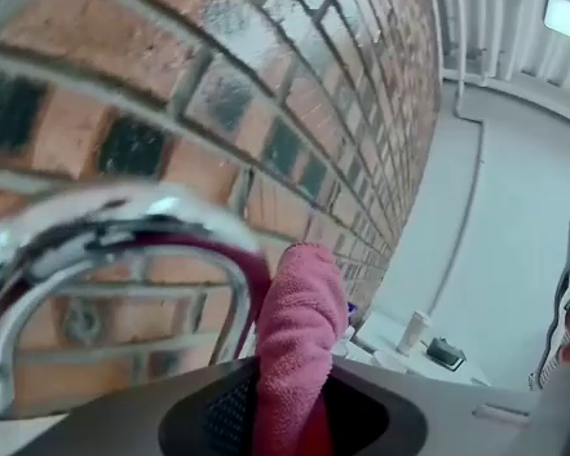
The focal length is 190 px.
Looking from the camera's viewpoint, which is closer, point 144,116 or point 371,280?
point 144,116

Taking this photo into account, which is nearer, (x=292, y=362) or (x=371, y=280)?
(x=292, y=362)

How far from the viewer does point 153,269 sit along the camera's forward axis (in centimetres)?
12.7

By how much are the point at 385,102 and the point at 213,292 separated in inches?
18.49

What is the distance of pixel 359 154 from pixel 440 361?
988 mm

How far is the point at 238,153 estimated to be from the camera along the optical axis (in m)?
0.158

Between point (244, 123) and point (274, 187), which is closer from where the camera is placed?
point (244, 123)

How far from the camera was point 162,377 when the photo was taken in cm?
14.8

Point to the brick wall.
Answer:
[253,40]

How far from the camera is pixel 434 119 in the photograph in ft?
3.636

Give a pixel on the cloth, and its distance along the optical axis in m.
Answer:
(300, 323), 0.080 m

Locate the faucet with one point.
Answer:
[36,240]

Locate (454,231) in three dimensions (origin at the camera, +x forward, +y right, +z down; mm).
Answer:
(1052, 1098, -18)

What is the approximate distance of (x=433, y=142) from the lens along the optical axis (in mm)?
1215

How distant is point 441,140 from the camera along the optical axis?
1189 millimetres

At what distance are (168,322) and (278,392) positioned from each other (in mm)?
136

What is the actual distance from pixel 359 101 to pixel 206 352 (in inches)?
16.33

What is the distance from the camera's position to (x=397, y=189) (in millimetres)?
666

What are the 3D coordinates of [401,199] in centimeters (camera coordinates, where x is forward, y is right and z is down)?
(79.9, 50.8, -13.9)

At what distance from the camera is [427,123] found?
2.807 ft
